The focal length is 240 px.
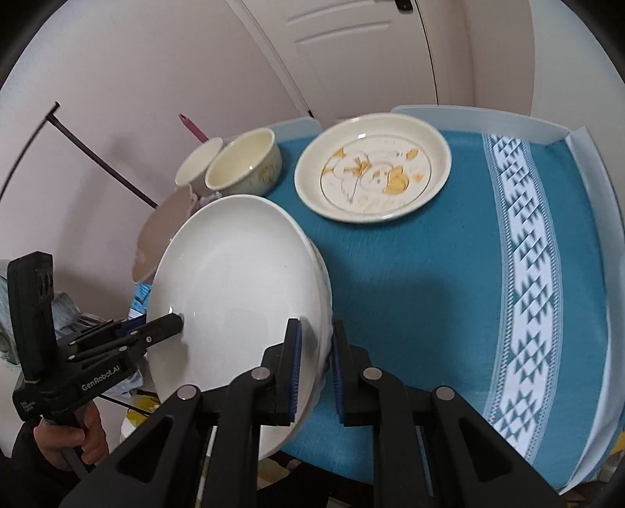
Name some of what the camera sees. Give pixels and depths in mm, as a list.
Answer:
- large plain white plate (238, 281): 163 mm
- table (430, 274): 175 mm

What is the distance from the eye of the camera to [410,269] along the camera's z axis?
183 mm

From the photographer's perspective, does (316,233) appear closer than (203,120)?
Yes

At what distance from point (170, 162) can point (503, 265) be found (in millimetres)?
854

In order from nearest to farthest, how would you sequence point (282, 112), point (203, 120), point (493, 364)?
point (493, 364), point (203, 120), point (282, 112)

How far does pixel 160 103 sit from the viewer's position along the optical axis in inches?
20.85

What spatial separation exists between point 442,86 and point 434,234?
0.996 m

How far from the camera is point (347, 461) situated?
0.426ft

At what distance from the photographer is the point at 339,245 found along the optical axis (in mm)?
219

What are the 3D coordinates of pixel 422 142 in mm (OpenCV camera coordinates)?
(122, -133, 220)

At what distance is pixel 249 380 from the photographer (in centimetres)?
7.2

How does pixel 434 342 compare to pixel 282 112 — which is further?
pixel 282 112

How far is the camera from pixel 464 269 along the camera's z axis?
0.541 feet

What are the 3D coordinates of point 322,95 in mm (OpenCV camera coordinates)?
(62, -843, 1002)

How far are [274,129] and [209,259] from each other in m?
0.256

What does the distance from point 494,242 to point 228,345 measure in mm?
226

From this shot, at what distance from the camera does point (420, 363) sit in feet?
0.482

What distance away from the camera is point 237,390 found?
0.067 metres
